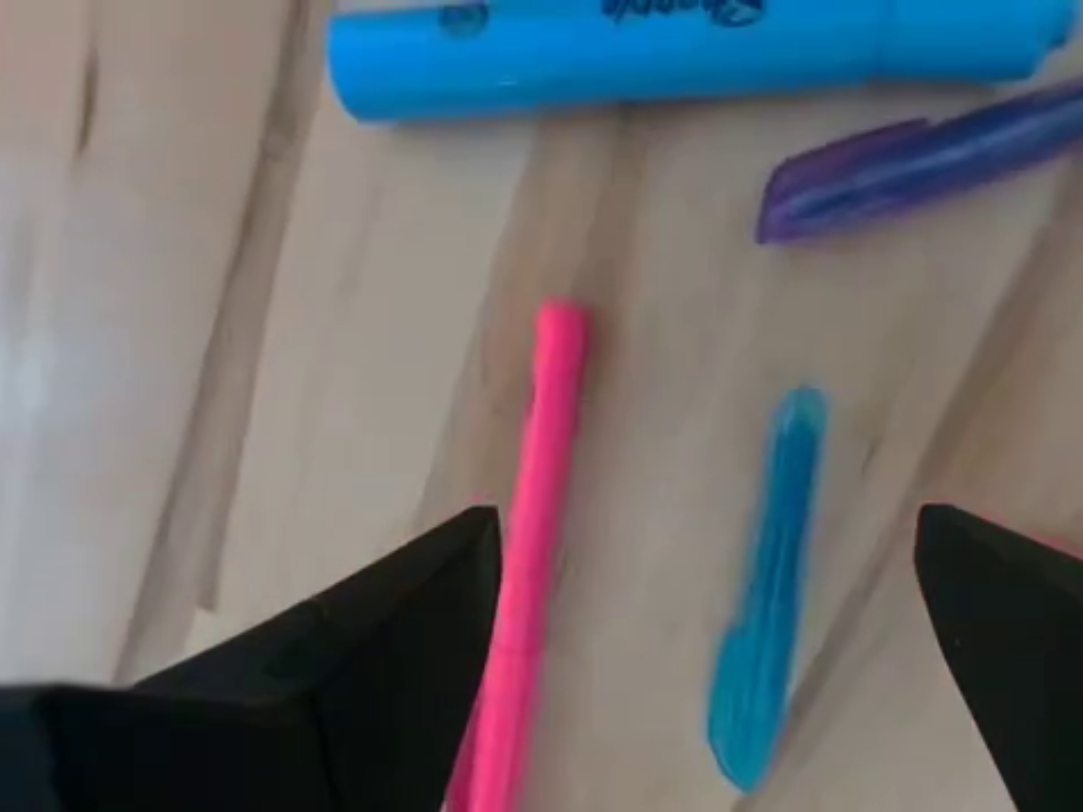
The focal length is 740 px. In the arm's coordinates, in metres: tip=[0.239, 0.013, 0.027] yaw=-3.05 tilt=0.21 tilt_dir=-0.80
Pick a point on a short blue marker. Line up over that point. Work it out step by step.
Short blue marker: at (763, 594)
Going straight down, the gripper lands at: (727, 470)
Error right in the image ≈ 0.009 m
Error up in the image ≈ -0.027 m
Image right, in the arm's axes = (cos(yaw), sin(yaw)) = (cos(-3.05), sin(-3.05)) = (-0.996, -0.091)
Image up, in the arm's axes = (-sin(yaw), cos(yaw)) = (0.091, -0.996)
Move = error right × image right + error up × image up = 0.009 × (-0.996, -0.091) + (-0.027) × (0.091, -0.996) = (-0.011, 0.026) m
Target = tip + move = (0.239, 0.013) + (-0.011, 0.026) = (0.228, 0.039) m
Distance to move = √((-0.011)² + 0.026²) = 0.028 m
Lined up before moving (within 0.02 m)? 0.028 ≥ 0.02, so no
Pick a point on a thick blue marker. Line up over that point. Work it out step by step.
Thick blue marker: at (690, 53)
Going straight down, the gripper lands at: (727, 470)
Error right in the image ≈ -0.006 m
Error up in the image ≈ 0.076 m
Image right, in the arm's axes = (cos(yaw), sin(yaw)) = (cos(-3.05), sin(-3.05)) = (-0.996, -0.091)
Image up, in the arm's axes = (-sin(yaw), cos(yaw)) = (0.091, -0.996)
Move = error right × image right + error up × image up = -0.006 × (-0.996, -0.091) + 0.076 × (0.091, -0.996) = (0.013, -0.075) m
Target = tip + move = (0.239, 0.013) + (0.013, -0.075) = (0.252, -0.062) m
Distance to move = √(0.013² + (-0.075)²) = 0.076 m
Lined up before moving (within 0.02 m)? 0.076 ≥ 0.02, so no
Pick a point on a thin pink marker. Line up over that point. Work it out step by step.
Thin pink marker: at (522, 567)
Going straight down, the gripper lands at: (727, 470)
Error right in the image ≈ -0.042 m
Error up in the image ≈ -0.020 m
Image right, in the arm's axes = (cos(yaw), sin(yaw)) = (cos(-3.05), sin(-3.05)) = (-0.996, -0.091)
Image up, in the arm's axes = (-sin(yaw), cos(yaw)) = (0.091, -0.996)
Move = error right × image right + error up × image up = -0.042 × (-0.996, -0.091) + (-0.020) × (0.091, -0.996) = (0.040, 0.024) m
Target = tip + move = (0.239, 0.013) + (0.040, 0.024) = (0.279, 0.037) m
Distance to move = √(0.040² + 0.024²) = 0.047 m
Lined up before moving (within 0.02 m)? 0.047 ≥ 0.02, so no
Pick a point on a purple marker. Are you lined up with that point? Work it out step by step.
Purple marker: at (1029, 126)
Going straight down, the gripper lands at: (727, 470)
Error right in the image ≈ 0.051 m
Error up in the image ≈ 0.065 m
Image right, in the arm's axes = (cos(yaw), sin(yaw)) = (cos(-3.05), sin(-3.05)) = (-0.996, -0.091)
Image up, in the arm's axes = (-sin(yaw), cos(yaw)) = (0.091, -0.996)
Move = error right × image right + error up × image up = 0.051 × (-0.996, -0.091) + 0.065 × (0.091, -0.996) = (-0.045, -0.069) m
Target = tip + move = (0.239, 0.013) + (-0.045, -0.069) = (0.194, -0.056) m
Distance to move = √((-0.045)² + (-0.069)²) = 0.082 m
Lined up (within 0.02 m)? 0.082 ≥ 0.02, so no
